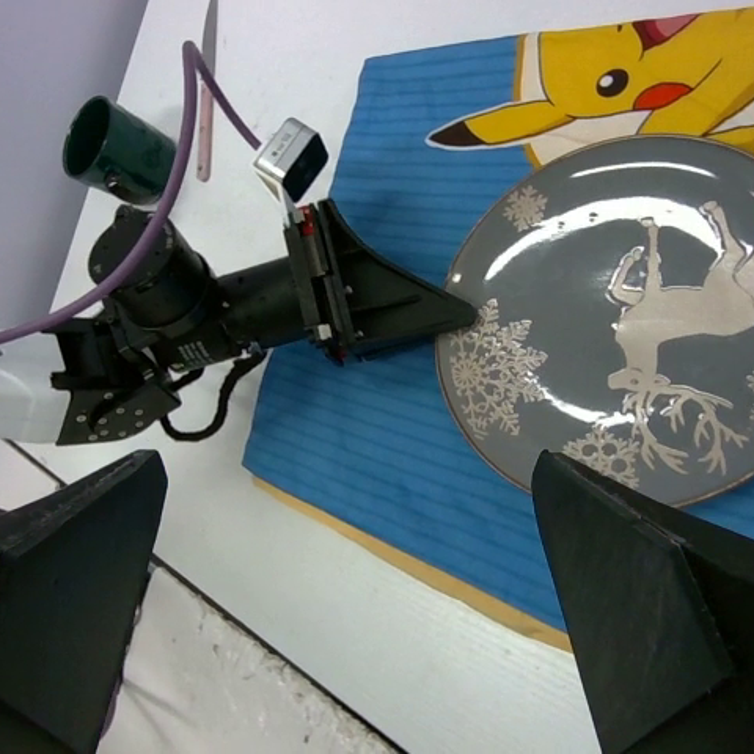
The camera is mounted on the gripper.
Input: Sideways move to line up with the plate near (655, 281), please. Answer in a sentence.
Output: The left/right gap between the gripper fingers and the plate near (655, 281) measures 17.1 cm to the right.
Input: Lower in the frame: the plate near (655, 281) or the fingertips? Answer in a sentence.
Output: In the frame, the fingertips appear lower than the plate near (655, 281).
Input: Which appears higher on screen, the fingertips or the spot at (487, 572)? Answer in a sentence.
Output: The fingertips are higher in the camera image.
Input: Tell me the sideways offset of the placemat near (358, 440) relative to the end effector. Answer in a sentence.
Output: The off-center distance of the placemat near (358, 440) from the gripper centerline is 0.9 cm to the right.
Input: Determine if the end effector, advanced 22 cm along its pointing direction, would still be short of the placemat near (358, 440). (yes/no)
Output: No
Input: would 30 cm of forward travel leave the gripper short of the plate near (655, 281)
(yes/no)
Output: No
